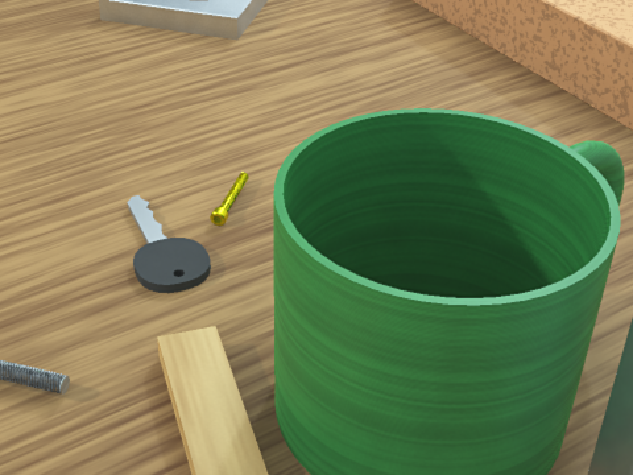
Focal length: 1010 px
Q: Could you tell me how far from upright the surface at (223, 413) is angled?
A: Roughly 90°.
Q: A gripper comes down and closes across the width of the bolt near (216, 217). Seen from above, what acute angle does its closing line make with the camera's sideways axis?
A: Roughly 14°.
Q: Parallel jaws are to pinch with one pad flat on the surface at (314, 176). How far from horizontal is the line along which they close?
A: Roughly 0°.
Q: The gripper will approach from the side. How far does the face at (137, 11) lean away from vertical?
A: Roughly 1°.
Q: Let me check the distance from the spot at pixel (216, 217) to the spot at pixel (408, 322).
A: Roughly 0.16 m.
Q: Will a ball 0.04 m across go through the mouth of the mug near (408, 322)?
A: Yes.
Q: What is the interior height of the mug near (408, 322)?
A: Roughly 0.07 m.
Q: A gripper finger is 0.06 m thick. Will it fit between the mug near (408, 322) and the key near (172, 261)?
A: No.
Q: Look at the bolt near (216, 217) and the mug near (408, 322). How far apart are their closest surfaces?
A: Roughly 0.07 m.
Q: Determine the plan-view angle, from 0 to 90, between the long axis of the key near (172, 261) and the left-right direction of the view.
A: Roughly 65°.
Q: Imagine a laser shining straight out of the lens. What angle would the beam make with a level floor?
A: Roughly 37°.
